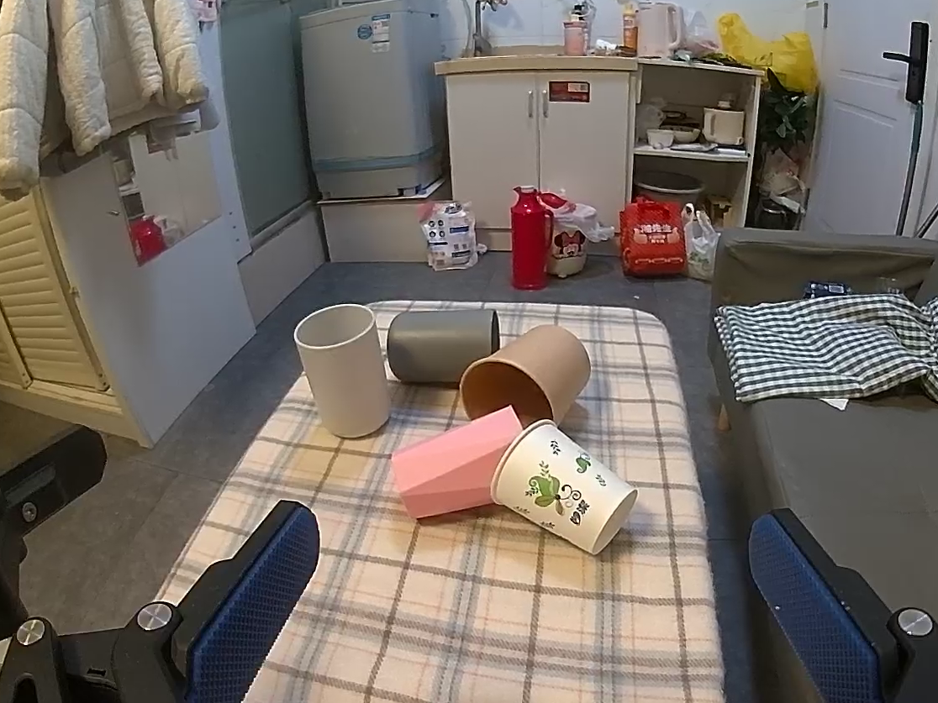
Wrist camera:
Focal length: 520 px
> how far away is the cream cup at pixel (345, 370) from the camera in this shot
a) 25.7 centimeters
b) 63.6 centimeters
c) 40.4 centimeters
c
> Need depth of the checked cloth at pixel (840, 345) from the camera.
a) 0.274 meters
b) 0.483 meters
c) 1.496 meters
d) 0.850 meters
d
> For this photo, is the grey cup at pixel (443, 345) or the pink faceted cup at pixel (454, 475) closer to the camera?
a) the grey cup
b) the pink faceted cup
b
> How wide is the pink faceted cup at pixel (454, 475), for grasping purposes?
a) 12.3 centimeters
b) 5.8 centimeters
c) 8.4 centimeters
b
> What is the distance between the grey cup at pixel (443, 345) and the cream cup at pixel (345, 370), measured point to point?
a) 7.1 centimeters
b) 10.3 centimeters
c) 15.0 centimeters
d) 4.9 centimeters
b
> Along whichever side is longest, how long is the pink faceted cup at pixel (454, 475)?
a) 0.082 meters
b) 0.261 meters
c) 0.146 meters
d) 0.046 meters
a
